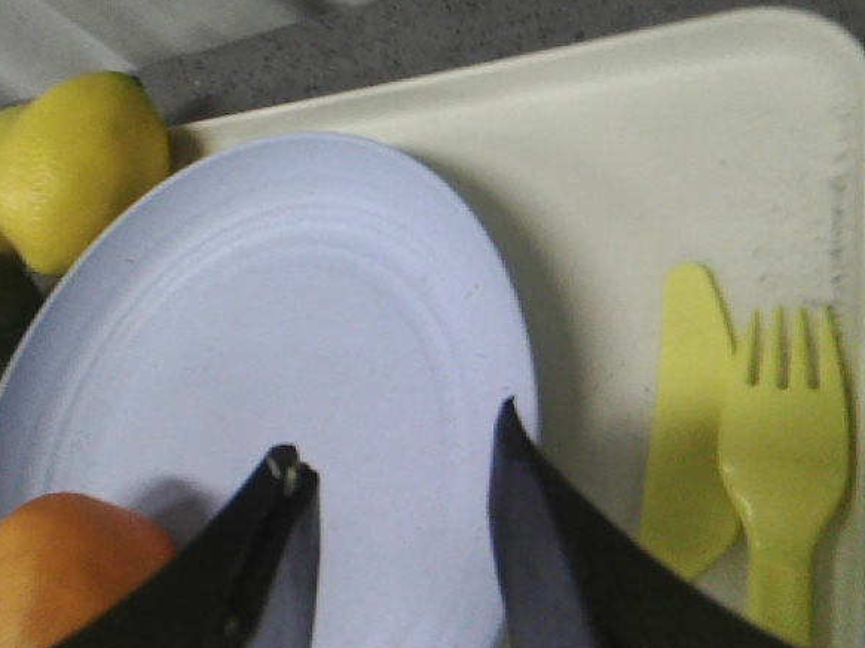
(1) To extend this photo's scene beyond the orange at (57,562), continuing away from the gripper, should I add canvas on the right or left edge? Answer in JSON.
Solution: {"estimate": "left"}
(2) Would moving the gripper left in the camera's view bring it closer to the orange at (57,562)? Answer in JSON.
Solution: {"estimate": "yes"}
